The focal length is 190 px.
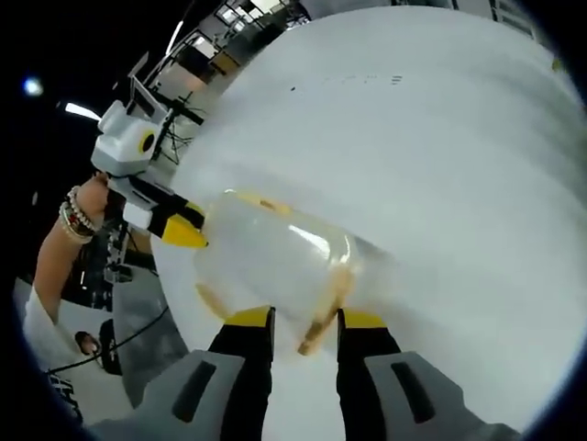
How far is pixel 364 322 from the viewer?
87 mm

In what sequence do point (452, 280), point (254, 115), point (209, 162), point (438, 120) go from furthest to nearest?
point (209, 162), point (254, 115), point (438, 120), point (452, 280)

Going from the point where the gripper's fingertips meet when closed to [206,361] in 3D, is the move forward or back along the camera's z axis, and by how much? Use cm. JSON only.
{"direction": "back", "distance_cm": 7.8}

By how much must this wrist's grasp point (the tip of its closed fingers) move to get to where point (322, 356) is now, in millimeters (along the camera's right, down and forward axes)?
(11, 81, 39)

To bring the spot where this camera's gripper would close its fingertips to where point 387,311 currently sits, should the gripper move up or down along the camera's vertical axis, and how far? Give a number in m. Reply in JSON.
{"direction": "down", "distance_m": 0.023}

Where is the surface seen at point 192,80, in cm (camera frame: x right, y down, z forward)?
(-328.4, -432.6, 396.2)

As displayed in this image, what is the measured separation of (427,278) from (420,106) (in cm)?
20.5

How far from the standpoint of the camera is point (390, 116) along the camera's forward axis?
0.199m

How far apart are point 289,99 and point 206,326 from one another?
45.1 cm

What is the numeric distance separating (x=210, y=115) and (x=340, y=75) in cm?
57.2

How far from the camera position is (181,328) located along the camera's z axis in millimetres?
330

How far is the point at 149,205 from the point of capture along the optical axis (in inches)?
6.09

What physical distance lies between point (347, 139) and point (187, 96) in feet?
21.963

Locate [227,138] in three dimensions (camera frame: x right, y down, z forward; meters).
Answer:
(-0.181, -0.212, 0.424)

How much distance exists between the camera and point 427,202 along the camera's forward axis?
0.509ft

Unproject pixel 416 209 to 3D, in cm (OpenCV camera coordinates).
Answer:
(10.9, -1.4, 16.0)

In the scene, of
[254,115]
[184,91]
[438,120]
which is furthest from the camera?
[184,91]

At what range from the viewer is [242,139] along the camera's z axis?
375 mm

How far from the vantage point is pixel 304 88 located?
1.037ft

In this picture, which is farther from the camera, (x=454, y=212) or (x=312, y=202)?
(x=312, y=202)

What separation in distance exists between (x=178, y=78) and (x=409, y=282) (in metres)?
6.800

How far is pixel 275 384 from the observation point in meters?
0.180

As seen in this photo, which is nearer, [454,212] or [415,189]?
[454,212]

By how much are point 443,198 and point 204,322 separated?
392mm

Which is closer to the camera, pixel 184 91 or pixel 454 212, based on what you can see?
pixel 454 212

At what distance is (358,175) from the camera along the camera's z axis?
0.204 m

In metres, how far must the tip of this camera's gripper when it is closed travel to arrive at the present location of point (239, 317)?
0.056
